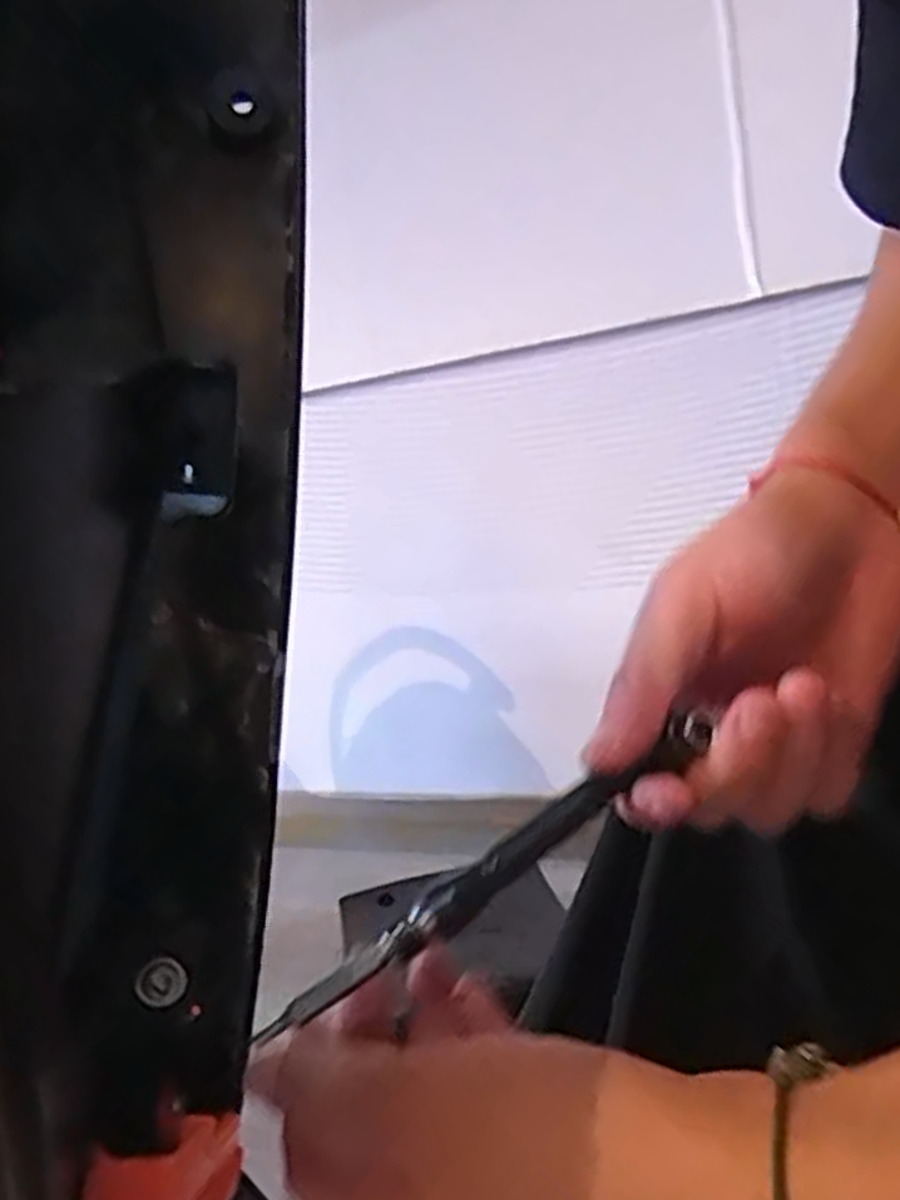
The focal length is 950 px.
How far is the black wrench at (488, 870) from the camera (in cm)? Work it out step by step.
Edges: (252, 1049), (713, 717)
Real size across the line of sight ≈ 15.6 cm
Size in pixels = √((713 − 252)² + (1049 − 717)²) = 568 px
Distance = focal length × real size / size in pixels = 950 × 15.6 / 568 = 26.1 cm
